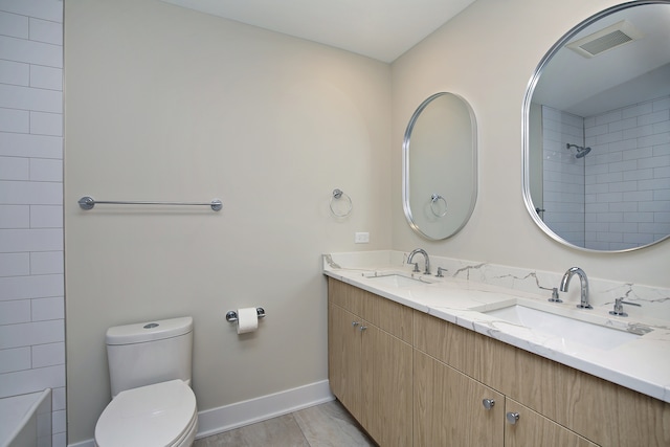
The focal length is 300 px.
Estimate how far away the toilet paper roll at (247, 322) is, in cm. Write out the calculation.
Edges: (247, 307), (247, 333)
Actual size ≈ 15.0 cm
Apparent size = 333 − 307 = 26 px
Depth = focal length × actual size / apparent size = 300 × 15.0 / 26 = 173.1 cm
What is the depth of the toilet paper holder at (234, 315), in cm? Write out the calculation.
Edges: (225, 317), (265, 312)
Actual size ≈ 24.4 cm
Apparent size = √((265 − 225)² + (317 − 312)²) = 40 px
Depth = focal length × actual size / apparent size = 300 × 24.4 / 40 = 183.0 cm
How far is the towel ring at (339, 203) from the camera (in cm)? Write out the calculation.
Edges: (339, 188), (339, 218)
Actual size ≈ 21.1 cm
Apparent size = 218 − 188 = 30 px
Depth = focal length × actual size / apparent size = 300 × 21.1 / 30 = 211.0 cm
